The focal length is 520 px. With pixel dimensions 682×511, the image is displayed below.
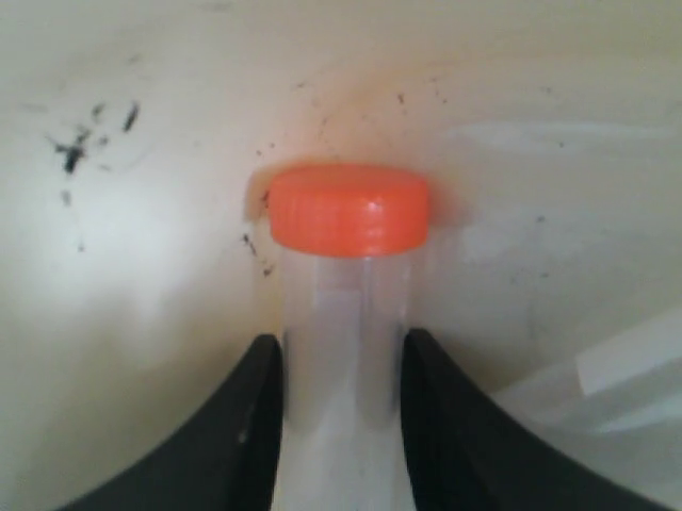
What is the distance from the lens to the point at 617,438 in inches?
4.15

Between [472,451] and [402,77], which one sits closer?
[472,451]

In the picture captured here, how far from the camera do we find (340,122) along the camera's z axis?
101 mm

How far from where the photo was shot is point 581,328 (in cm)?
10.4

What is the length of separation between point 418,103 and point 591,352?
0.059 meters

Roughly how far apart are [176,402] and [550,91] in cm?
9.7

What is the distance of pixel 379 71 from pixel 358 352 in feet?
0.175

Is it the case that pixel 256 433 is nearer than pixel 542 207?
Yes

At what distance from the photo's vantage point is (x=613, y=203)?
0.096m

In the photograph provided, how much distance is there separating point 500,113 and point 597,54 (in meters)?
0.018

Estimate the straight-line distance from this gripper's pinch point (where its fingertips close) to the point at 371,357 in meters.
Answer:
0.021

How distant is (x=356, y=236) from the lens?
0.090 metres

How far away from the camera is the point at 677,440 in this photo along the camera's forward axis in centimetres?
10.1

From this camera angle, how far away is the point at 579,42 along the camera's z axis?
0.089 m

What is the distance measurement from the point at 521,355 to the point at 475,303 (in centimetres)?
1.4

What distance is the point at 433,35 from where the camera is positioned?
9.3 cm

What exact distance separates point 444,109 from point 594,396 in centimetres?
6.4

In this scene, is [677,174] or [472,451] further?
[677,174]

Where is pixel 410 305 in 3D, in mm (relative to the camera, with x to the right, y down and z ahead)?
(15, 15, 111)

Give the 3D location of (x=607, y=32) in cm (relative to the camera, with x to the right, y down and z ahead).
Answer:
(4.4, -3.3, 8.8)

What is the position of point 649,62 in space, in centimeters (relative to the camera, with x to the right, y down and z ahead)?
(5.1, -2.8, 8.8)

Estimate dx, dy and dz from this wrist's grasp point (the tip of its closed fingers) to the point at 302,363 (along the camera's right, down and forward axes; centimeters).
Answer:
(-0.7, -0.6, -1.8)

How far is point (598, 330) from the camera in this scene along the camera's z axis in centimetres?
10.2
